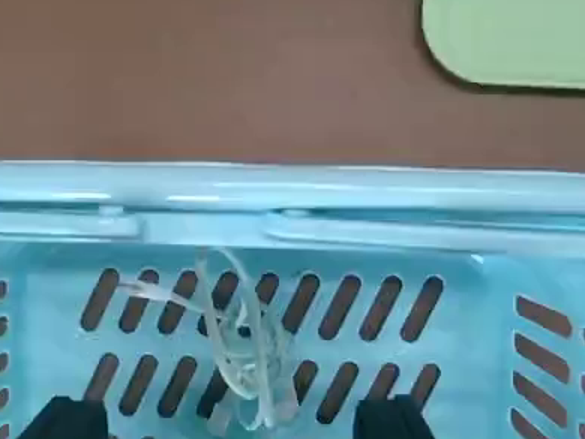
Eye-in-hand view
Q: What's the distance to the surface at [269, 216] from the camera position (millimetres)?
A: Its depth is about 136 millimetres.
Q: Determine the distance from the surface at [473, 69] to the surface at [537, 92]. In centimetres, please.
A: About 3.5 centimetres apart.
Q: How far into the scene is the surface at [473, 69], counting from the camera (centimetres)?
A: Around 30.1 centimetres.
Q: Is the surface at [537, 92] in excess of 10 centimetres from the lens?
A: yes
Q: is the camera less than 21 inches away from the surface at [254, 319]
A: yes
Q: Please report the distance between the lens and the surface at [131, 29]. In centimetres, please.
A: The depth is 30.3 centimetres.
